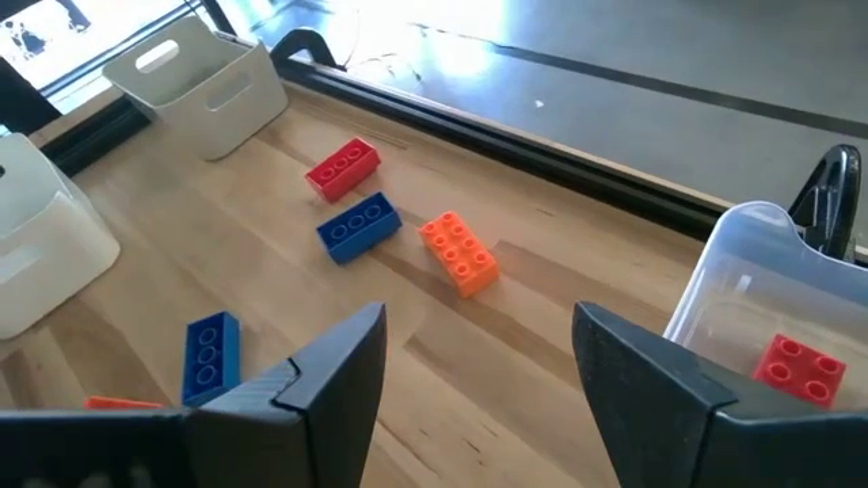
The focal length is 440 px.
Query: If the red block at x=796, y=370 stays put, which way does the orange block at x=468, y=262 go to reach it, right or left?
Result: Right.
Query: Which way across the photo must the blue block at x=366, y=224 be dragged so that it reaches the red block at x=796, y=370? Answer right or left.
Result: Right.
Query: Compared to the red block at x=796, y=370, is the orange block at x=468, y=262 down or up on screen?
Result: Up.
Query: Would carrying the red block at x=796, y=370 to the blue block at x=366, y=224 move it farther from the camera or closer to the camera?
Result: Farther.
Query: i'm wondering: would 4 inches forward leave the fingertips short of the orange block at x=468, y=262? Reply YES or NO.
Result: YES.
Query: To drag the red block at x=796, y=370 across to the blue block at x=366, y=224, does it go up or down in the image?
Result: Up.
